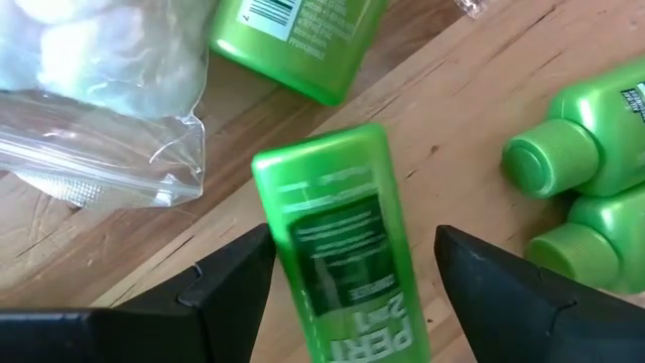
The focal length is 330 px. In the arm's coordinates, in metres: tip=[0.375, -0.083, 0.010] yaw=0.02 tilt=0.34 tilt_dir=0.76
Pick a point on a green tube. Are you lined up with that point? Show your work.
Green tube: at (338, 251)
Where the gripper would land: (354, 241)
Offset right in the picture ≈ -0.012 m
Offset up in the picture ≈ 0.004 m
Picture right, in the arm's axes = (cos(yaw), sin(yaw)) = (cos(0.02), sin(0.02)) = (1.000, 0.020)
Picture up, in the arm's axes = (-sin(yaw), cos(yaw)) = (-0.020, 1.000)
Move = offset right * picture right + offset up * picture up = -0.012 * (1.000, 0.020) + 0.004 * (-0.020, 1.000) = (-0.012, 0.004) m
Target = tip + move = (0.375, -0.083) + (-0.012, 0.004) = (0.363, -0.079) m
Distance to move = sqrt((-0.012)^2 + 0.004^2) = 0.013 m
Lined up (within 0.02 m)? 0.013 < 0.02, so yes
